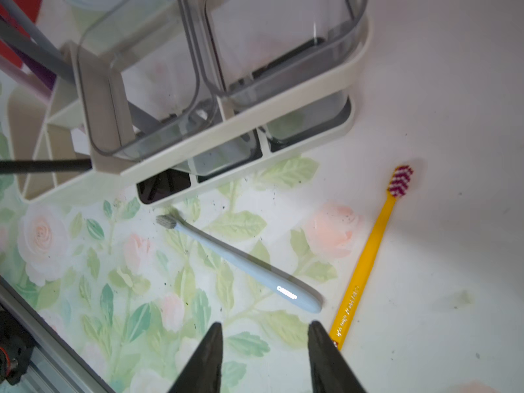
I need the distance between the fingertips and the grey-blue toothbrush at (267, 277).

117 millimeters

camera view, up or down, to get the fingers pointed at the yellow toothbrush at (398, 184)

Up

Relative to the TCP, is the yellow toothbrush at (398, 184) off to the right?

Yes

How far forward until the jaws are level with the yellow toothbrush at (398, 184)?

94 millimeters

